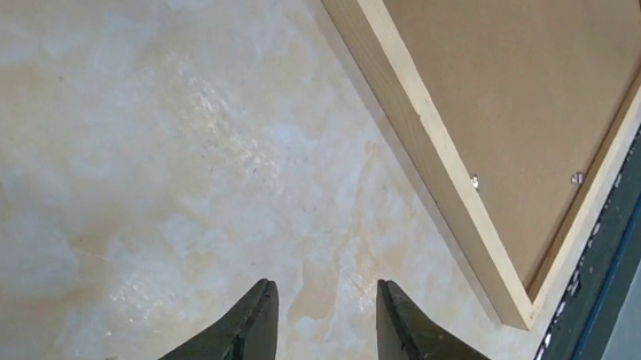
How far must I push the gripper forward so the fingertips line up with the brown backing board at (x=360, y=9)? 146 millimeters.
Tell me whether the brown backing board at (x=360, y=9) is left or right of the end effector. Right.
